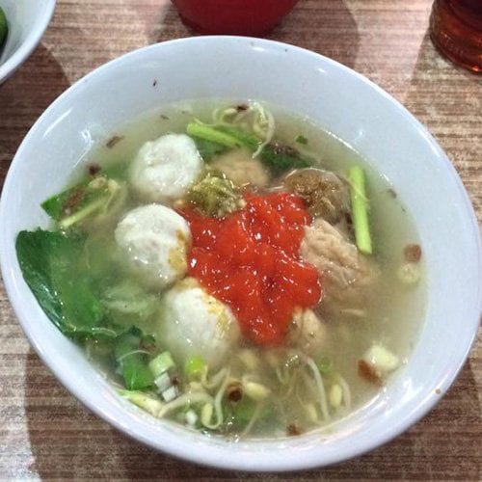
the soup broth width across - 0.155 metres
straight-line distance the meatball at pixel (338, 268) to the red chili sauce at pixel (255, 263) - 0.034 metres
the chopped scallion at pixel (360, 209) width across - 0.007 metres
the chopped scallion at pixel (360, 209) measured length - 0.038 metres
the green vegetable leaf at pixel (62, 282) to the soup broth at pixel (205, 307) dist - 0.056 metres
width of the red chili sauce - 0.060 metres
